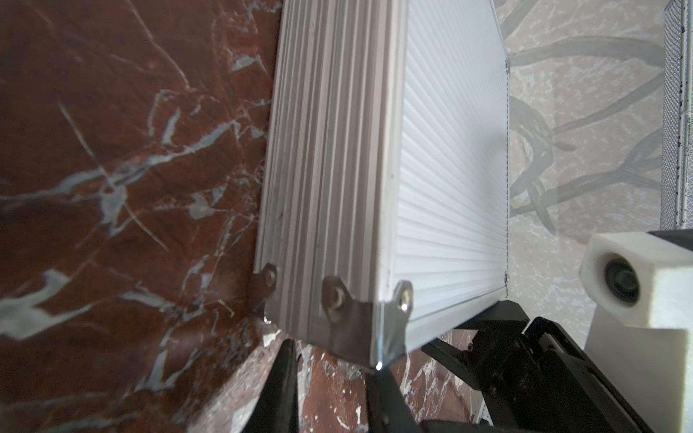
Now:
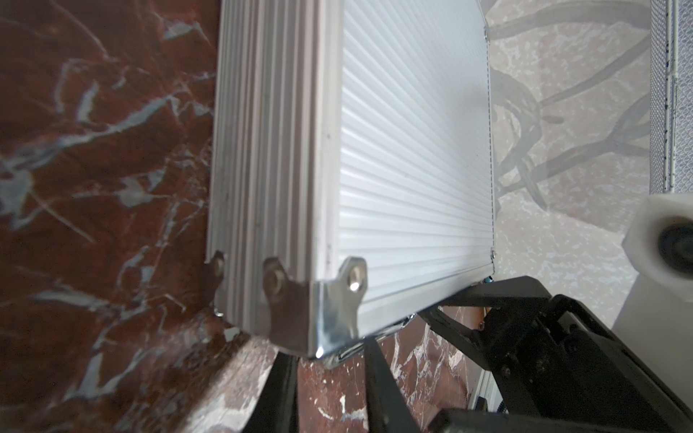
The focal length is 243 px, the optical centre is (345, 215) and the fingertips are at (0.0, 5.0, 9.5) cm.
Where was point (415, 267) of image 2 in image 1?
[446, 290]
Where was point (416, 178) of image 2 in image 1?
[449, 207]
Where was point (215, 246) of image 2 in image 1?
[265, 258]
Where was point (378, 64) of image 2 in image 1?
[424, 107]
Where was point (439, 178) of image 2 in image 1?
[467, 207]
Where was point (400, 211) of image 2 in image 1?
[437, 239]
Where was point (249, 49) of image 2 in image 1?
[312, 87]
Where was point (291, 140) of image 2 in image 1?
[355, 175]
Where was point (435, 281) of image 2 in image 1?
[461, 303]
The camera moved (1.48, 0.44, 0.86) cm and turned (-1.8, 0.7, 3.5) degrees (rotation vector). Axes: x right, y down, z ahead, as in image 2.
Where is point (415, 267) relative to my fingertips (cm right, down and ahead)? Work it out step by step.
In image 1: (446, 290)
Lens distortion: small
Corrected for the turn = (446, 290) rotated by (1.8, -0.7, -3.5) degrees = (446, 275)
Disparity in x = 446 - 415 = 31 px
Pixels from centre = 446 - 345 = 101 px
Depth = (focal length × move right - pixels from centre × move ahead) / disparity = (243 × 1.48 - 101 × 0.86) / 31 = (359.64 - 86.86) / 31 = 272.78 / 31 = 8.8 cm
Right of the camera = (x - centre x) × depth / focal length = (415 - 345) × 8.8 / 243 = 2.5 cm
Down from the camera = (y - centre y) × depth / focal length = (267 - 215) × 8.8 / 243 = 1.9 cm
From the fingertips = (right, down, depth) - fingertips = (2.5, 1.9, 8.8) - (0.0, 5.0, 9.5) = (2.5, -3.1, -0.7) cm
Would the fingertips close on that exact spot? no
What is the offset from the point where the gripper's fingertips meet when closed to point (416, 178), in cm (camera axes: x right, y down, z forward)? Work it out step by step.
In image 1: (449, 207)
Lens distortion: small
Corrected for the turn = (449, 207) rotated by (1.8, -0.7, -3.5) degrees = (445, 193)
Disparity in x = 445 - 416 = 29 px
Pixels from centre = 445 - 345 = 100 px
Depth = (focal length × move right - pixels from centre × move ahead) / disparity = (243 × 1.48 - 100 × 0.86) / 29 = (359.64 - 86) / 29 = 273.64 / 29 = 9.4 cm
Right of the camera = (x - centre x) × depth / focal length = (416 - 345) × 9.4 / 243 = 2.7 cm
Down from the camera = (y - centre y) × depth / focal length = (178 - 215) × 9.4 / 243 = -1.4 cm
From the fingertips = (right, down, depth) - fingertips = (2.7, -1.4, 9.4) - (0.0, 5.0, 9.5) = (2.7, -6.4, -0.1) cm
Would the fingertips close on that exact spot? no
